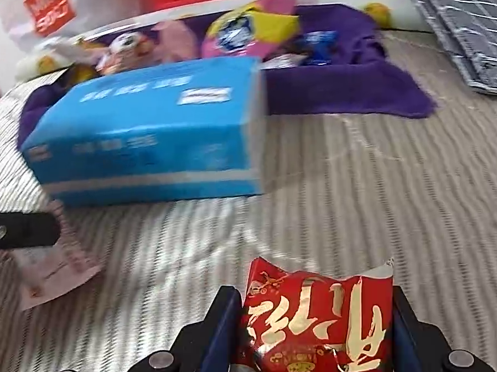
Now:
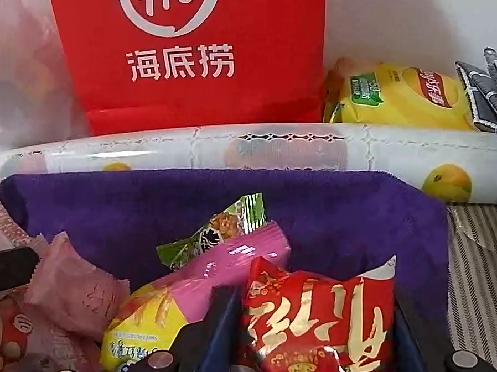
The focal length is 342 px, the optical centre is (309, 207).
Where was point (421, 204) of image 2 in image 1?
[357, 13]
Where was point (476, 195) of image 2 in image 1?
[395, 20]
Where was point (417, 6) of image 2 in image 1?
out of view
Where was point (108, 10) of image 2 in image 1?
out of view
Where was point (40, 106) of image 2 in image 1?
[121, 4]
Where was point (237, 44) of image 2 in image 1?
out of view
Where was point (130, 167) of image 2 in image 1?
[196, 15]
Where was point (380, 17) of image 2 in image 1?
out of view
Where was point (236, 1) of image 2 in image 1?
out of view
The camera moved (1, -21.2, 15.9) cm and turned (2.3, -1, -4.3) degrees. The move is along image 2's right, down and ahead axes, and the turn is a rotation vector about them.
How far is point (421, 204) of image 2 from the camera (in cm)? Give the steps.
Match in image 1: (357, 13)
Lens distortion: too large to triangulate
Depth: about 20.9 cm
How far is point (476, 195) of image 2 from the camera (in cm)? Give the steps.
Match in image 1: (395, 20)
Lens distortion: too large to triangulate
Depth: about 23.7 cm
